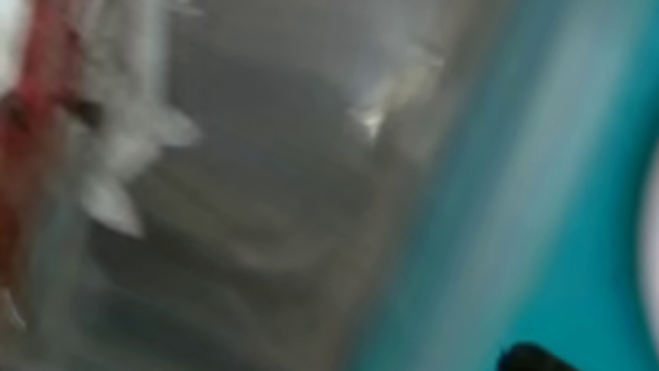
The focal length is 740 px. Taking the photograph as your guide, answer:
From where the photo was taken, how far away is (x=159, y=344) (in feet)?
0.846

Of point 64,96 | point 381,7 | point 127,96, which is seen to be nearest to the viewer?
point 64,96

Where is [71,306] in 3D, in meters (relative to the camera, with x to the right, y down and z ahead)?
(-0.091, 0.043, 0.256)

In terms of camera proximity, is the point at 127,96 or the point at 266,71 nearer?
the point at 127,96

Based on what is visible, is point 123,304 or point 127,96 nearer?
point 127,96

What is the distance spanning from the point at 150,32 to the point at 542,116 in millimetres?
132

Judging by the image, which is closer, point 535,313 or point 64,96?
point 64,96

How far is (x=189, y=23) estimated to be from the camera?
0.800 ft

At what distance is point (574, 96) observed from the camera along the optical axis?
25.4 cm

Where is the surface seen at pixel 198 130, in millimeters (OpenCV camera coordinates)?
(-45, -19, 249)

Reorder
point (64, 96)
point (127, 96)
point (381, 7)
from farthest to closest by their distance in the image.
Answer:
point (381, 7) > point (127, 96) > point (64, 96)

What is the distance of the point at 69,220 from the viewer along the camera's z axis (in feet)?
0.791

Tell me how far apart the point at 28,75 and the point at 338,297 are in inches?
5.05

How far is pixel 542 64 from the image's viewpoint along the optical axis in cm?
25.2

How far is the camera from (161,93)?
0.808 ft

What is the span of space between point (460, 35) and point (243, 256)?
0.344 ft

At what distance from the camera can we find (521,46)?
0.823 feet

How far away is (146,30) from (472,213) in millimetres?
124

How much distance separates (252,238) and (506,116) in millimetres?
94

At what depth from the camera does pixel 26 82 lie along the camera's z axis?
0.184 metres

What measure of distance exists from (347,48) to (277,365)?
4.37 inches

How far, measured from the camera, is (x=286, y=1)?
24.5 centimetres

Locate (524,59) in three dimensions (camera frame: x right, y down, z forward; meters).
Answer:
(0.064, -0.042, 0.251)
